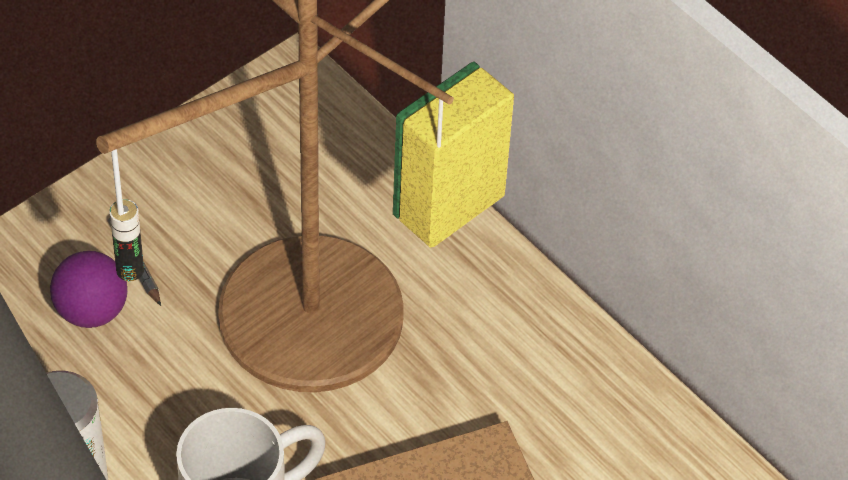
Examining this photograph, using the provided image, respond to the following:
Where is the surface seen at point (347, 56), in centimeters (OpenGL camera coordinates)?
(-9.1, 21.9, -310.8)

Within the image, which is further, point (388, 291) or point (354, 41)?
point (388, 291)

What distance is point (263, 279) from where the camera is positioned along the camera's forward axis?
194.2cm

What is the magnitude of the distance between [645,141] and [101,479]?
0.859 metres

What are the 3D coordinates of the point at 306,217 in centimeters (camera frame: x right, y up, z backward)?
(-8.3, 1.6, -183.1)

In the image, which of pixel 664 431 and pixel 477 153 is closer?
pixel 477 153

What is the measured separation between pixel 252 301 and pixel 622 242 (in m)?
0.432

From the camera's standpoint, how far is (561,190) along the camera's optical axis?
2.276 meters

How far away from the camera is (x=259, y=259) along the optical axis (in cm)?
195.3

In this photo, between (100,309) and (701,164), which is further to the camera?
(701,164)

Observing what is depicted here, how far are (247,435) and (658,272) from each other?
1.758 feet

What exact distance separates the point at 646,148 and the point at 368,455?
0.407m

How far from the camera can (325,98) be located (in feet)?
6.780

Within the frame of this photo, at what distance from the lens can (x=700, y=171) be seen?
6.808 ft

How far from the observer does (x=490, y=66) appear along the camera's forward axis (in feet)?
7.407

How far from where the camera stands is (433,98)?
165.9 cm

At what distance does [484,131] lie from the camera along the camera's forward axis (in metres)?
1.664
